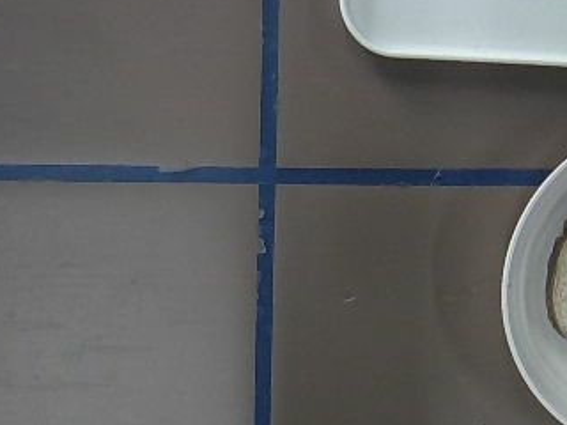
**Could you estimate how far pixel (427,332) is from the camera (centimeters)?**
50.4

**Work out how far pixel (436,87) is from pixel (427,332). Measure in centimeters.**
14.7

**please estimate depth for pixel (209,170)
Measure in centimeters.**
49.2

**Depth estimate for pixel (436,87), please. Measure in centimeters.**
49.7

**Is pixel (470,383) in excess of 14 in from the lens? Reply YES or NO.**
YES.

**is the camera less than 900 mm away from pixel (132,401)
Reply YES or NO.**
YES.

